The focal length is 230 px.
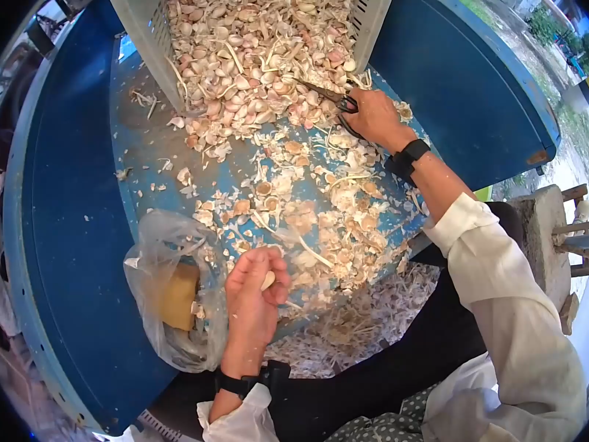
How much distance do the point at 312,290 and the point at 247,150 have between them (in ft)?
0.829

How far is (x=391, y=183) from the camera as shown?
0.364 meters

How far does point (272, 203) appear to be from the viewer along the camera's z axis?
1.150ft

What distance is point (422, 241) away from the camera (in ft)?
1.132

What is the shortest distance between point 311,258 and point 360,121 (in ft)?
0.734

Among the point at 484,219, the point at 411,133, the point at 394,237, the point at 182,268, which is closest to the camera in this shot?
the point at 484,219

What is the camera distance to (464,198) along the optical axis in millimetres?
199

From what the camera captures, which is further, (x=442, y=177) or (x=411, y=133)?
(x=411, y=133)

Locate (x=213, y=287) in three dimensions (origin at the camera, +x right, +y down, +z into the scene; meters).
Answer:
(-0.129, 0.105, 0.333)

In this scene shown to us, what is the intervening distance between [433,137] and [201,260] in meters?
0.486

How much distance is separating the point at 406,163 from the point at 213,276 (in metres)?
0.329

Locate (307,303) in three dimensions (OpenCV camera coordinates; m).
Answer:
(0.019, 0.120, 0.312)

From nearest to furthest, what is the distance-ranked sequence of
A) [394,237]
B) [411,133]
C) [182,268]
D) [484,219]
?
[484,219] < [411,133] < [182,268] < [394,237]

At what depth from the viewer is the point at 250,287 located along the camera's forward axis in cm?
23.6

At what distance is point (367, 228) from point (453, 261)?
147 millimetres

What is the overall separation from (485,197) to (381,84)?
54.9 cm

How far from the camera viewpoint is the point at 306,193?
1.177ft

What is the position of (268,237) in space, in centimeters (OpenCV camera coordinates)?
(-4.0, 2.5, 34.7)

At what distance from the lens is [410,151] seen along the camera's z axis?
0.848 ft

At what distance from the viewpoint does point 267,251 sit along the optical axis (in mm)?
268

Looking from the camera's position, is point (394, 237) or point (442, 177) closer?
point (442, 177)

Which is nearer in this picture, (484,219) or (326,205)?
(484,219)

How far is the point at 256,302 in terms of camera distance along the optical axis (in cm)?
23.4
